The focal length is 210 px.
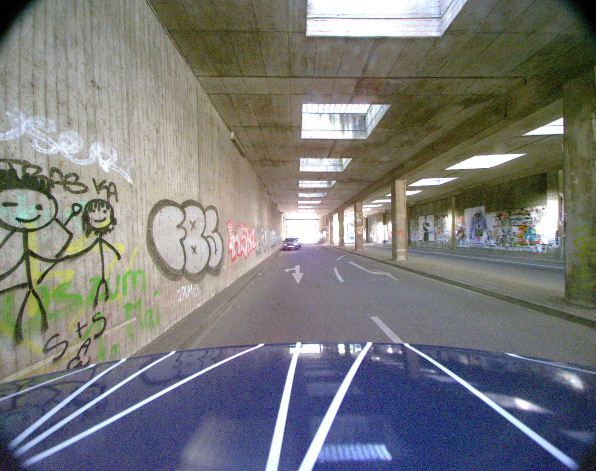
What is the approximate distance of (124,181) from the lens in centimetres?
262

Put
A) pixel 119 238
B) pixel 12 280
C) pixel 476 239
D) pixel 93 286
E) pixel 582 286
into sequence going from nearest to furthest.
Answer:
1. pixel 12 280
2. pixel 93 286
3. pixel 119 238
4. pixel 582 286
5. pixel 476 239

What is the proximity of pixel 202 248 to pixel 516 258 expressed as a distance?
16455mm

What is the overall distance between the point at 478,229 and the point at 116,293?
20113 mm

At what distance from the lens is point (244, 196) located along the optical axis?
28.5ft

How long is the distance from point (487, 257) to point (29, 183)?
18.4 meters

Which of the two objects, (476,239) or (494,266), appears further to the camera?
(476,239)

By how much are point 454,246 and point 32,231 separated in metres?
22.1

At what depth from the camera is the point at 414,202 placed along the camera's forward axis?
23.0 meters

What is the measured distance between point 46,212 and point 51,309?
839 mm

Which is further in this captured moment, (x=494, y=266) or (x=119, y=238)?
(x=494, y=266)

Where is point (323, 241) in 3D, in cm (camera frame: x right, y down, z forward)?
(456, 60, 3969)

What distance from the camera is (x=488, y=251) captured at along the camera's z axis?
577 inches

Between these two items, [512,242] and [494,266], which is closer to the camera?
[494,266]

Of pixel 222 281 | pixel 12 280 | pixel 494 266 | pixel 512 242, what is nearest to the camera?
pixel 12 280

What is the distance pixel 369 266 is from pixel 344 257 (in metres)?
4.23

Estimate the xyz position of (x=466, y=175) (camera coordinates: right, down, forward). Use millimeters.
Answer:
(9773, -3621, 12230)

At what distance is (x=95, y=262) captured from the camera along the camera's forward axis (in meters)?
2.22

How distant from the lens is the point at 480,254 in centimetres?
1411

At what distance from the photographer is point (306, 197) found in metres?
18.6

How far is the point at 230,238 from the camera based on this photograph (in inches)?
263

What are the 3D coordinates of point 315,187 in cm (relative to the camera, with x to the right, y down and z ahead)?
(117, -356, 1481)

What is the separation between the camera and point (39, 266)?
1743mm
